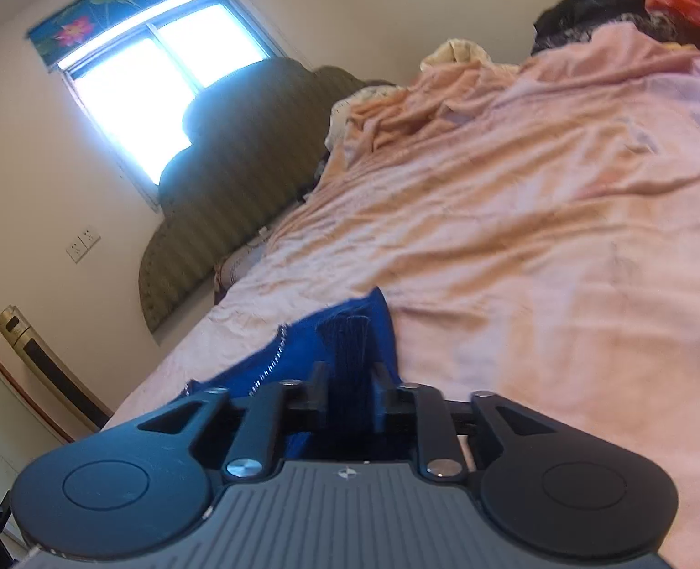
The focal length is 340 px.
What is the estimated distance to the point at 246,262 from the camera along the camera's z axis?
112.1 cm

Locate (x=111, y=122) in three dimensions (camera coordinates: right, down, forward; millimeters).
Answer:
(-1180, -813, 1236)

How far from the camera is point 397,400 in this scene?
9.2 cm

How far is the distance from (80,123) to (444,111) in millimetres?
1644

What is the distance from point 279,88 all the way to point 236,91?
0.811 feet

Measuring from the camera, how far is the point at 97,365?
3.941 ft

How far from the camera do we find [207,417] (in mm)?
72

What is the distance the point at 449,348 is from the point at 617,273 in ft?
0.381

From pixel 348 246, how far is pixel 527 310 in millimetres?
317

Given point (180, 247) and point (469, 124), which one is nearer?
point (469, 124)

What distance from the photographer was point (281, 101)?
5.341ft

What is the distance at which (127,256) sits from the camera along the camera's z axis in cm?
129.4

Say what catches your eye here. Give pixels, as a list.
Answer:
- blue knit garment (350, 344)

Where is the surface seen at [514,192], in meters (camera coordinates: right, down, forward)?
(0.158, -0.089, 0.292)

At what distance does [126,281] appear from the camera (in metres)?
1.294

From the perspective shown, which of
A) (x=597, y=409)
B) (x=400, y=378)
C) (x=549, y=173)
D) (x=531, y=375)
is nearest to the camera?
(x=597, y=409)

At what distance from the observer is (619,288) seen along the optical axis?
0.143 metres

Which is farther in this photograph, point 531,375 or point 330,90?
point 330,90
